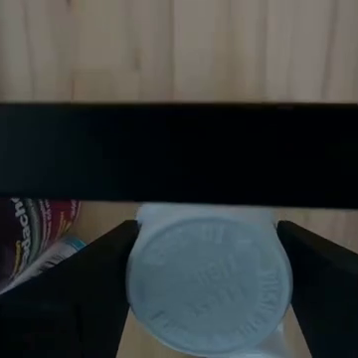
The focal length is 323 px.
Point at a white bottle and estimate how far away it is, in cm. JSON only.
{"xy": [206, 284], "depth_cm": 8.3}
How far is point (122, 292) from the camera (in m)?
0.084
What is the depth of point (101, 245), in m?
0.083
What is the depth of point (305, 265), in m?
0.087
